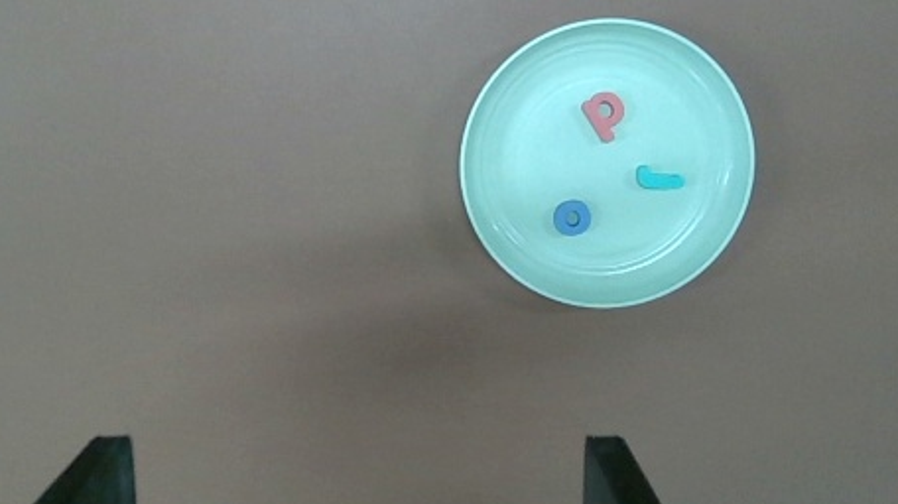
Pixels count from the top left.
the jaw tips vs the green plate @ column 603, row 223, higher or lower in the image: lower
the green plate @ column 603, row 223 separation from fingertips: 40.4cm
